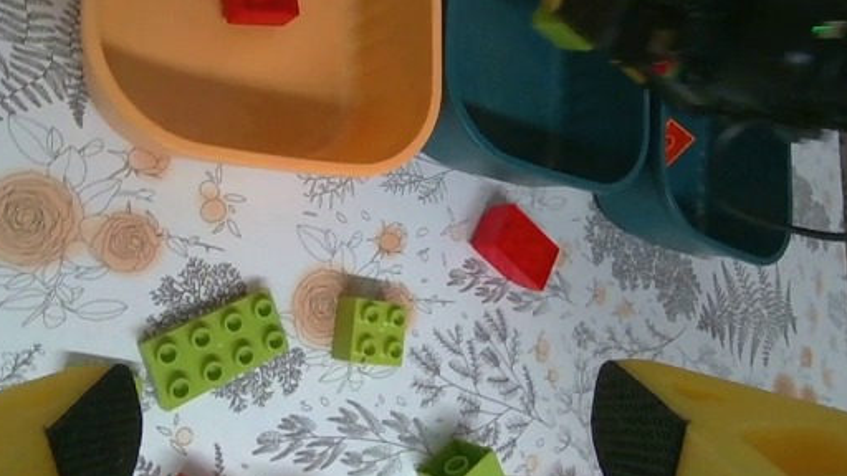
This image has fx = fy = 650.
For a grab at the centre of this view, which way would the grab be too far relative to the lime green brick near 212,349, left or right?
Right
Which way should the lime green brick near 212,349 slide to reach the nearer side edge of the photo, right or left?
Left
